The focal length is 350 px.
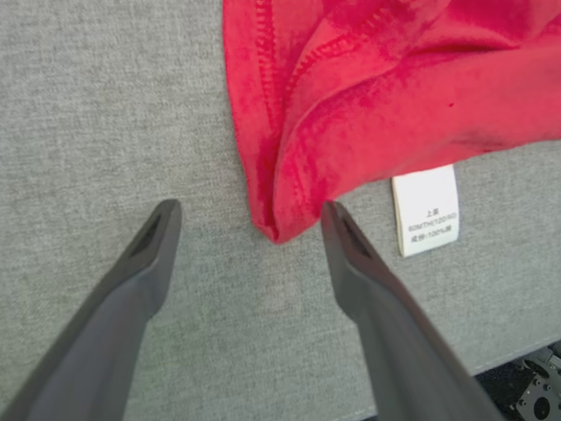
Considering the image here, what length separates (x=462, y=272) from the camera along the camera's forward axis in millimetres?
158

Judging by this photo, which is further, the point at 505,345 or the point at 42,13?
the point at 505,345

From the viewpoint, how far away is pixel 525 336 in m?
0.174

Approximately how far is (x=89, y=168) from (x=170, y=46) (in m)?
0.048

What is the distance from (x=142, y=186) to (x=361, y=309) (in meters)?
0.074

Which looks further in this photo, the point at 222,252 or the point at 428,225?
the point at 428,225

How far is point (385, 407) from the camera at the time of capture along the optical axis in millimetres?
69

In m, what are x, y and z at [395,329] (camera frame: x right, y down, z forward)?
(0.022, 0.023, 0.070)

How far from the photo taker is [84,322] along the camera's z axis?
6.3cm

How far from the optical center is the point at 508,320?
0.555 feet

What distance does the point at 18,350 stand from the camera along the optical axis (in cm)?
9.8

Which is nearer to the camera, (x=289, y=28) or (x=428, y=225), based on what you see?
(x=289, y=28)

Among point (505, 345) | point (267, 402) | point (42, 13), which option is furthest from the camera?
point (505, 345)

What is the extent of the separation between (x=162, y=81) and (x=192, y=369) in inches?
3.87

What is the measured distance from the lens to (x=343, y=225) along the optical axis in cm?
9.6

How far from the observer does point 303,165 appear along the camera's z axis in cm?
11.7

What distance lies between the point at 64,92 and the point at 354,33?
0.310 ft

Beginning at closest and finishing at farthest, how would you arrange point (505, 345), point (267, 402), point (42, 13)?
point (42, 13) < point (267, 402) < point (505, 345)

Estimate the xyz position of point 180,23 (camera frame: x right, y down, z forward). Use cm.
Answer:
(-3.3, -6.3, 11.1)

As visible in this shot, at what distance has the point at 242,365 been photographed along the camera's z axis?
0.125 meters

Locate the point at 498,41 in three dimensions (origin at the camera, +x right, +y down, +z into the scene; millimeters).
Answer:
(85, -66, 140)

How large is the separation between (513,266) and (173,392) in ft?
0.507

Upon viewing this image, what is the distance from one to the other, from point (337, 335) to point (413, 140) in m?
0.078
